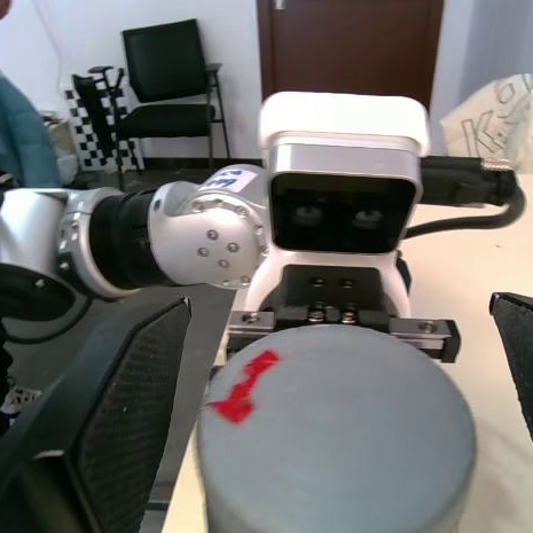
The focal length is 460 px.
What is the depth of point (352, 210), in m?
0.14
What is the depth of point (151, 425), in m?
0.07
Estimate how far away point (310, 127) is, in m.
0.13
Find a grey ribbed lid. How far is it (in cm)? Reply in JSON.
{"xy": [339, 431], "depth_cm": 6.9}
